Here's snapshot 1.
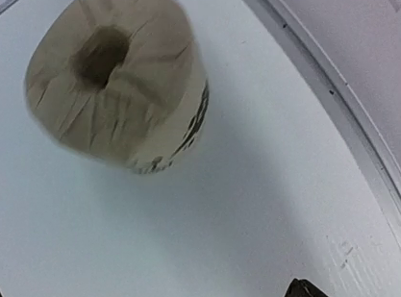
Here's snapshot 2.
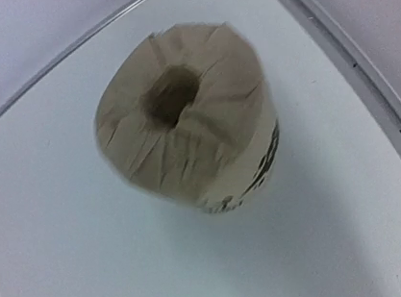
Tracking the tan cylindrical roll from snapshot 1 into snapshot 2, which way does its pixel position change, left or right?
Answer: right
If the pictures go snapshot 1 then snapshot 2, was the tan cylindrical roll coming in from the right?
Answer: no
